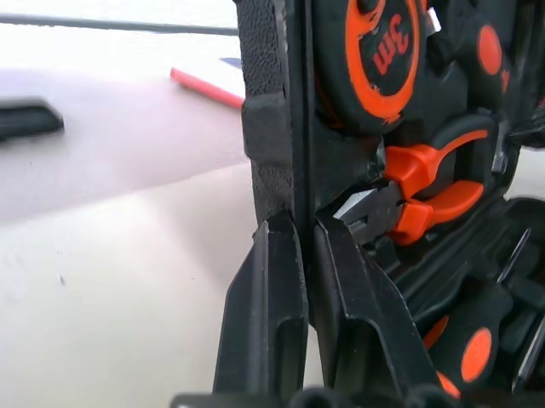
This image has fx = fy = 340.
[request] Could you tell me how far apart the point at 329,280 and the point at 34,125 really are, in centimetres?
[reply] 32.1
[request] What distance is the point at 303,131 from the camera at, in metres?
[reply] 0.085
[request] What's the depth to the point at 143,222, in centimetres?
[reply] 21.0
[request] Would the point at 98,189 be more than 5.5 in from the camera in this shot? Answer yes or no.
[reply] Yes
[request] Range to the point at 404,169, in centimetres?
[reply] 12.9
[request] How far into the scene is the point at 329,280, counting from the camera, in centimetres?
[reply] 6.7
